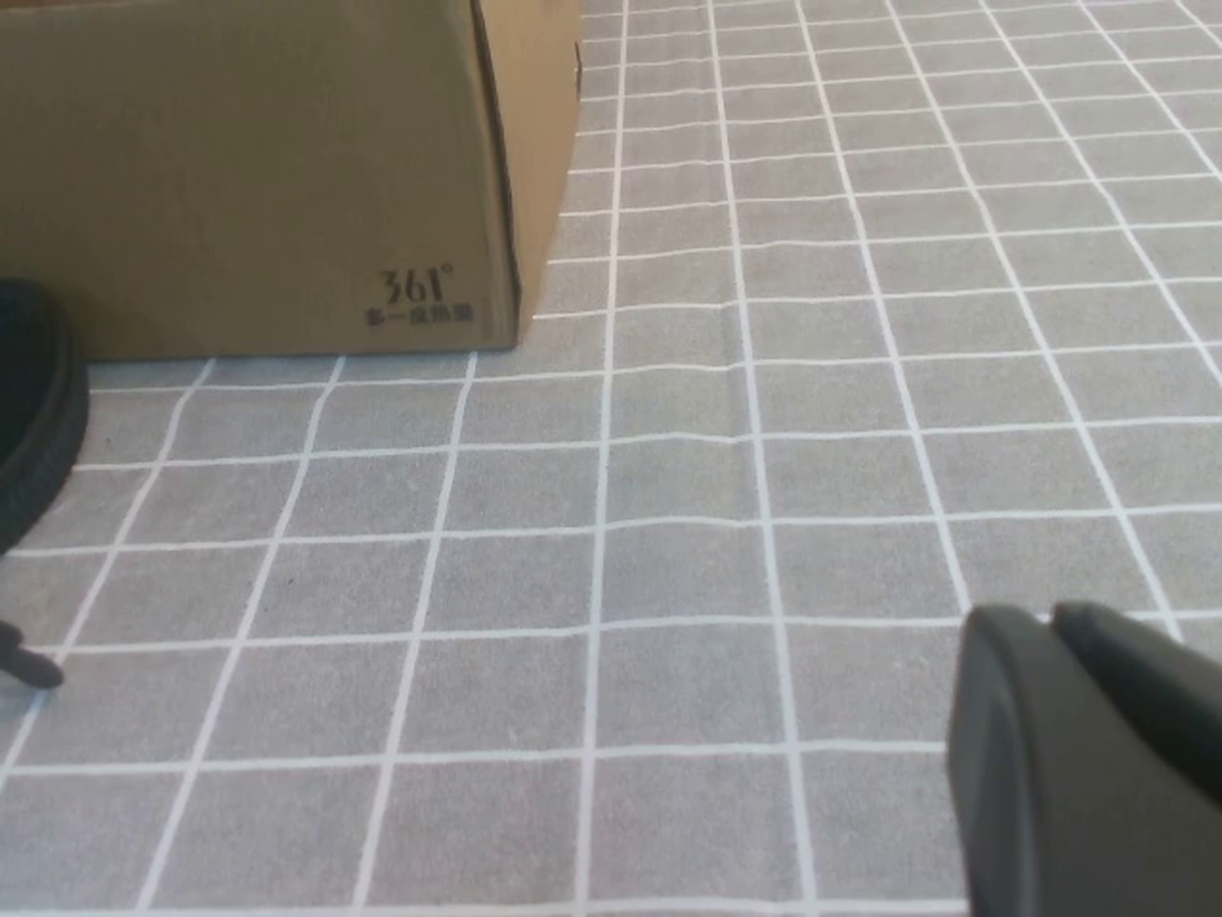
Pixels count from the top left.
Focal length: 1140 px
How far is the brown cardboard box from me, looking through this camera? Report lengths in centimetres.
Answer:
~37.0cm.
